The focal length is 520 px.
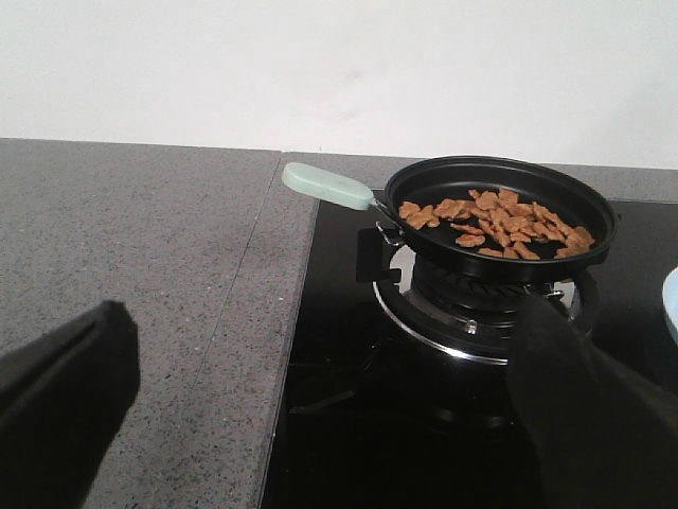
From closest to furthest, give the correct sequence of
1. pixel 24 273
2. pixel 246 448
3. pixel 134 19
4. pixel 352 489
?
1. pixel 352 489
2. pixel 246 448
3. pixel 24 273
4. pixel 134 19

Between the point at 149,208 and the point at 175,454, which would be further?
the point at 149,208

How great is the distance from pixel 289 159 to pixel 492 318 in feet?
1.186

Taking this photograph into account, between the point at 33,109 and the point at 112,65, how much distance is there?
0.131m

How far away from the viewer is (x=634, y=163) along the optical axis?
26.00 inches

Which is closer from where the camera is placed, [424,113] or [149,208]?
[149,208]

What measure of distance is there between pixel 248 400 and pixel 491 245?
0.198m

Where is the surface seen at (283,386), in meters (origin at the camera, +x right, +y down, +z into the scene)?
(-0.038, 0.104, 0.348)

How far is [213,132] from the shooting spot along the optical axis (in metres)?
0.671

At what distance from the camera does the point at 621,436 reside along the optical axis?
7.2 cm

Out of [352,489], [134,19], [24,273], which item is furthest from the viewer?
[134,19]

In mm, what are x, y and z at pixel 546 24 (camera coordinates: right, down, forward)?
(227, -227, 577)

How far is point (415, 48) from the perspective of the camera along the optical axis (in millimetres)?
599

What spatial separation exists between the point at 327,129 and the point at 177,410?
41.7 centimetres

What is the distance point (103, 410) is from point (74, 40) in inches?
25.66

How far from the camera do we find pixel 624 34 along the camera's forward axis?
0.577 m

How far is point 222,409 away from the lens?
13.17 inches

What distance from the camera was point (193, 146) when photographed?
68.2 centimetres

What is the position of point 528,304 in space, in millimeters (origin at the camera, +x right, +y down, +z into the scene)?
(36, 14, 101)

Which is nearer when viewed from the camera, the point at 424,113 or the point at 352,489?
the point at 352,489

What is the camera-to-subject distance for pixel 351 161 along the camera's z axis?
65.8 cm

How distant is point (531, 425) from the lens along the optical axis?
3.73 inches

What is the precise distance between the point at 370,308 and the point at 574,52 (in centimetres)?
39.7
